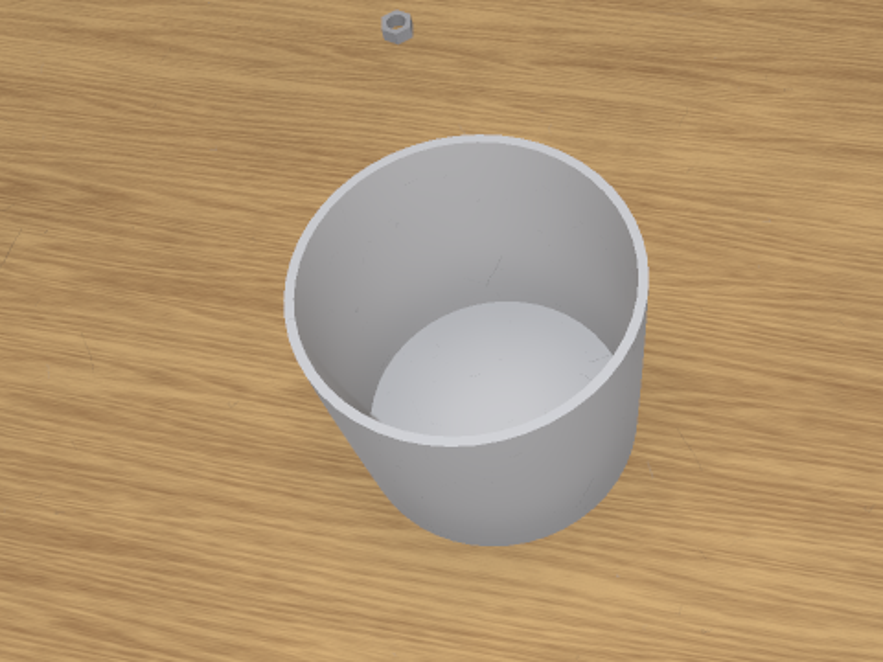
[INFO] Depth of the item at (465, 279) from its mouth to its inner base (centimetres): 9
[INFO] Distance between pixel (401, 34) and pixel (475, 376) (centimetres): 17
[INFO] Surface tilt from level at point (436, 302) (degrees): 87
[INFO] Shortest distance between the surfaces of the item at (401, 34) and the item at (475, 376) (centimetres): 14
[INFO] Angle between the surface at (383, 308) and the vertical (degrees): 3
